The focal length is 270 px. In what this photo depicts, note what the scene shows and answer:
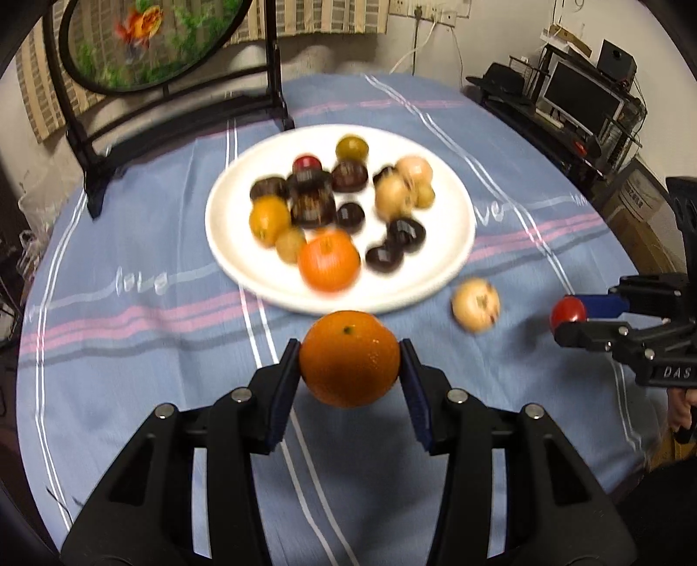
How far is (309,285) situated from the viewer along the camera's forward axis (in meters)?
0.189

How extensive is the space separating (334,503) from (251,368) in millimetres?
115

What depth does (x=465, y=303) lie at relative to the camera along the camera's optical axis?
19.2 cm

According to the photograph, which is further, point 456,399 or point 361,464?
point 361,464

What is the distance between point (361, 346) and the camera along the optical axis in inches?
3.98

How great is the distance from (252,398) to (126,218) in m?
0.333

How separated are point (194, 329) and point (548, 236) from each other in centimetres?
38.6

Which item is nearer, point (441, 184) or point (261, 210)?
point (261, 210)

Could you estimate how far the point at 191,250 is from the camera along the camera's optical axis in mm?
234

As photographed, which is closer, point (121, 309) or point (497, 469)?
point (497, 469)

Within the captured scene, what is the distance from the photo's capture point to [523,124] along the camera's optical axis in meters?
0.813

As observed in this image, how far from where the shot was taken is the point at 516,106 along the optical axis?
0.770 meters

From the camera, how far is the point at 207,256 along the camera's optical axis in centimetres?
23.1

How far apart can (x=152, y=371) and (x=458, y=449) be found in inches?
8.54

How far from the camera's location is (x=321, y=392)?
9.9cm

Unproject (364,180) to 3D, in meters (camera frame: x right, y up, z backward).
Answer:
(0.018, 0.100, -0.269)

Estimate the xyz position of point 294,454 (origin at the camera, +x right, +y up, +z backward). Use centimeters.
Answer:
(-3.6, -12.1, -14.9)

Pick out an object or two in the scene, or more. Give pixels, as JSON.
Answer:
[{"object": "monitor", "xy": [579, 100]}, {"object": "round painted panel", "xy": [144, 44]}]
